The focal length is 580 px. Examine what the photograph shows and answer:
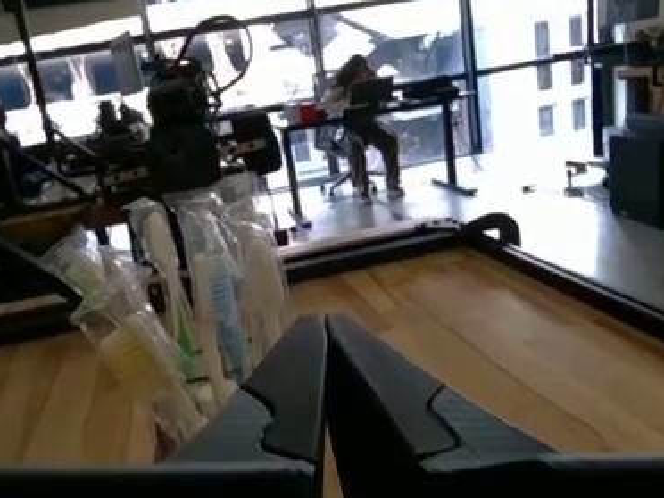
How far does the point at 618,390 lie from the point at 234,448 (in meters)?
0.456

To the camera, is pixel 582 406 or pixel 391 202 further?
pixel 391 202

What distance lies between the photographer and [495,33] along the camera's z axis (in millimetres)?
4724

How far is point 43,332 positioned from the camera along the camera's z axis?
2.289 ft

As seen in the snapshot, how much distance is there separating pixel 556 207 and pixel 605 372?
3.479 m

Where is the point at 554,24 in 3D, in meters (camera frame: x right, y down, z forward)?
(1.753, -1.788, 4.775)

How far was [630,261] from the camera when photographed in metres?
2.798

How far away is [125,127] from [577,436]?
0.500 meters

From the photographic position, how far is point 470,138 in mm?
4853

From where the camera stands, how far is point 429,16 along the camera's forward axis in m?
4.638

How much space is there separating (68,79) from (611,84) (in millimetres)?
3780

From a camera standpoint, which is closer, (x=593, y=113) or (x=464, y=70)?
(x=593, y=113)

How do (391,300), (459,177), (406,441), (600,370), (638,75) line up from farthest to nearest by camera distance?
1. (459,177)
2. (638,75)
3. (391,300)
4. (600,370)
5. (406,441)

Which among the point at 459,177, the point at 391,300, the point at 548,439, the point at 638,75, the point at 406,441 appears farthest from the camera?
the point at 459,177

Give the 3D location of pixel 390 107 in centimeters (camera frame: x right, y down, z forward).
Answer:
(41.6, -103.5, 433.0)

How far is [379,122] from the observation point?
4.466 meters

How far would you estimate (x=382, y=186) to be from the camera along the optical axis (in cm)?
461.5

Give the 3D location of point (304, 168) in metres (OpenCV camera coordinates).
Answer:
(-0.223, -0.622, 4.515)

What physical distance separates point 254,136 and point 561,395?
361 millimetres

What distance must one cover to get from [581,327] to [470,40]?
180.19 inches

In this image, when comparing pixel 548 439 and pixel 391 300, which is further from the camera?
pixel 391 300

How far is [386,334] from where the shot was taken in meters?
0.590

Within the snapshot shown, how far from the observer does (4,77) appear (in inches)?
142.90
